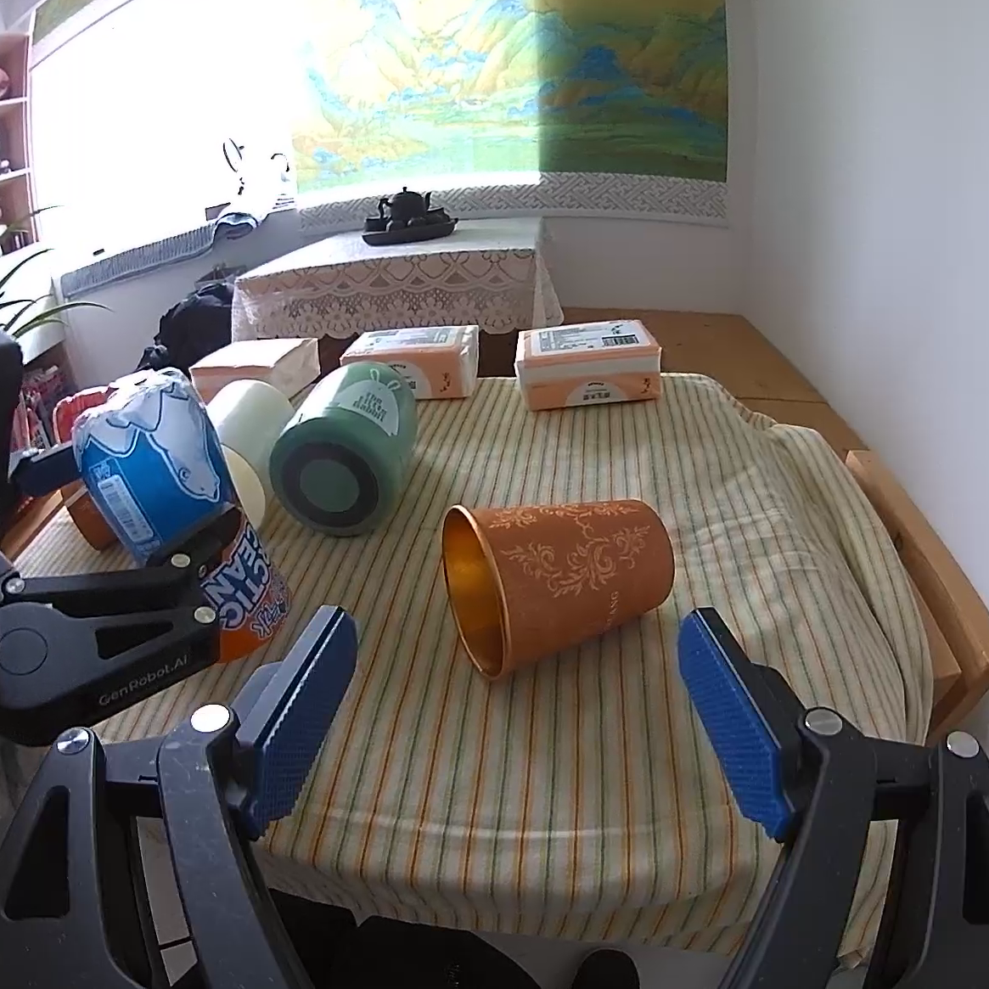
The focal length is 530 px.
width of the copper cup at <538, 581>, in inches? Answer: 2 in or so.
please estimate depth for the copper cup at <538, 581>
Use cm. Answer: Depth: 19 cm.
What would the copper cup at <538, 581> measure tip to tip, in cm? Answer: around 10 cm
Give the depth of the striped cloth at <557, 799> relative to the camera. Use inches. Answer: Estimated at 7 in.
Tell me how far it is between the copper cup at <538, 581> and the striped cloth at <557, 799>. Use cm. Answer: Looks like 9 cm.
